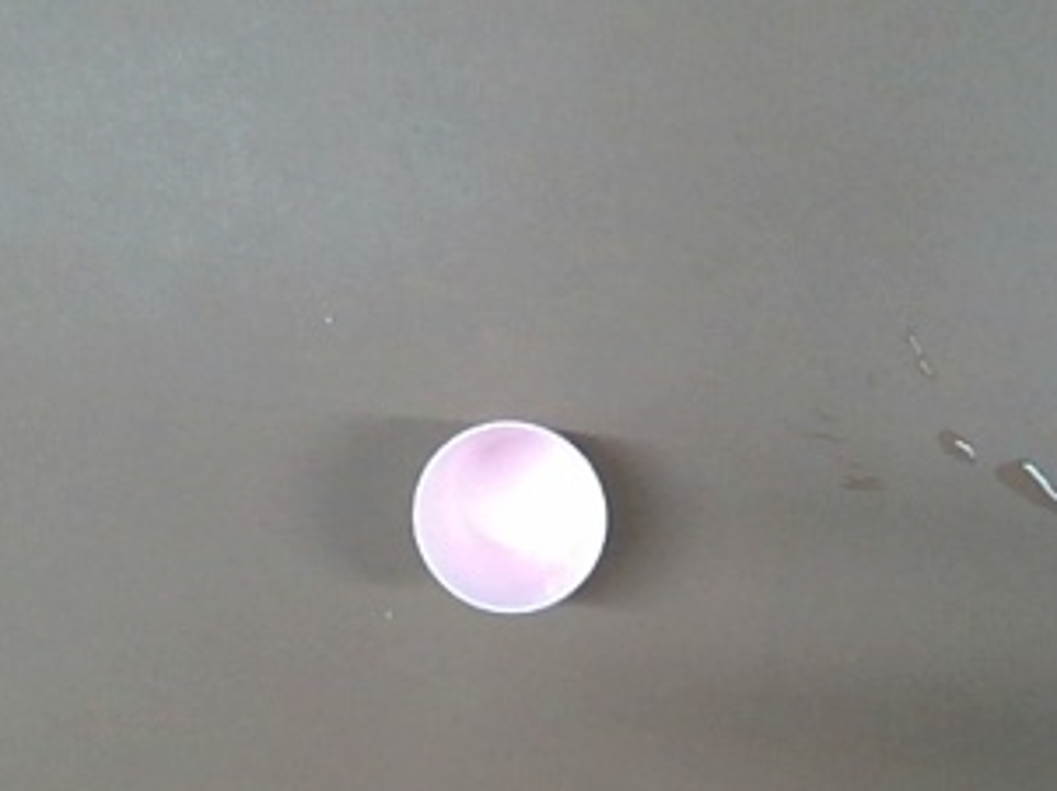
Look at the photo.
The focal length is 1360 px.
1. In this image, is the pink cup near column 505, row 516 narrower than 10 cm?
Yes
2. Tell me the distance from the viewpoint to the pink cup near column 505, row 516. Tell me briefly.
62 cm or so.
